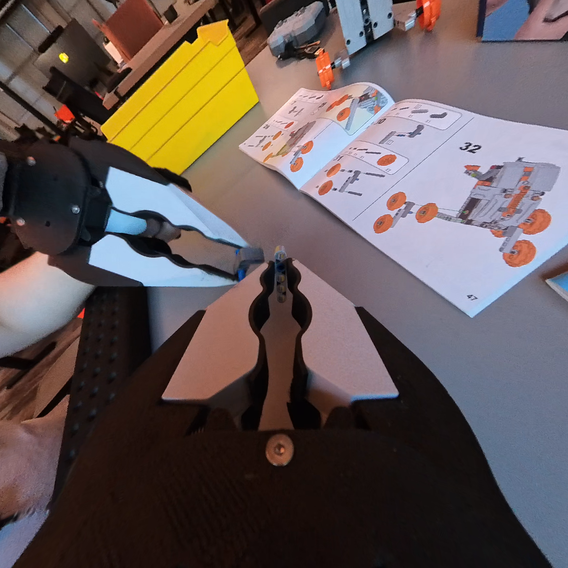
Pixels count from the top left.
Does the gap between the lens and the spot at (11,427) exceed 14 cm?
Yes.

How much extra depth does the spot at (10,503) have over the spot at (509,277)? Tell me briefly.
Estimated 11.4 cm.

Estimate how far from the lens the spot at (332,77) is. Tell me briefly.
Approximately 29.6 cm.

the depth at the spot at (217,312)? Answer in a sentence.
Its depth is about 9.4 cm.

